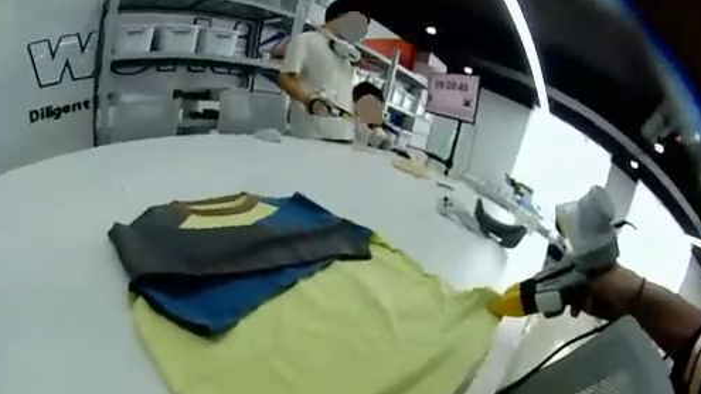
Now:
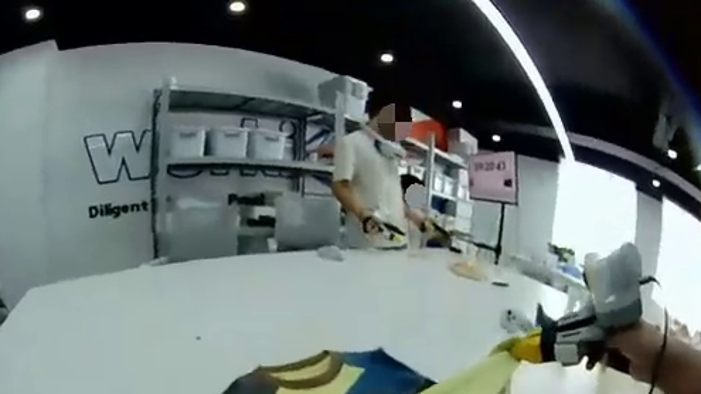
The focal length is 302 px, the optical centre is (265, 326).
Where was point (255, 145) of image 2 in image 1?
[205, 41]
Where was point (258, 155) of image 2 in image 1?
[207, 51]
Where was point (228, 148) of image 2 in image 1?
[177, 44]
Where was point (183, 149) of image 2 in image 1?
[129, 46]
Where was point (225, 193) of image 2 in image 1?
[170, 88]
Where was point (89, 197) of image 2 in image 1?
[31, 102]
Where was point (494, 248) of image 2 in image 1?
[445, 161]
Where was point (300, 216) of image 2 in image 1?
[246, 111]
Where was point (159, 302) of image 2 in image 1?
[90, 170]
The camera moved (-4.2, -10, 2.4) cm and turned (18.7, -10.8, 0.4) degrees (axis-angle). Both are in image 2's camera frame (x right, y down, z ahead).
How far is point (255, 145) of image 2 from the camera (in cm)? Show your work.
Match in image 1: (205, 41)
Lens distortion: too large to triangulate
Estimated depth ≈ 202.6 cm
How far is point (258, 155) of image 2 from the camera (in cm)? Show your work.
Match in image 1: (207, 51)
Lens distortion: too large to triangulate
Estimated depth ≈ 206.8 cm
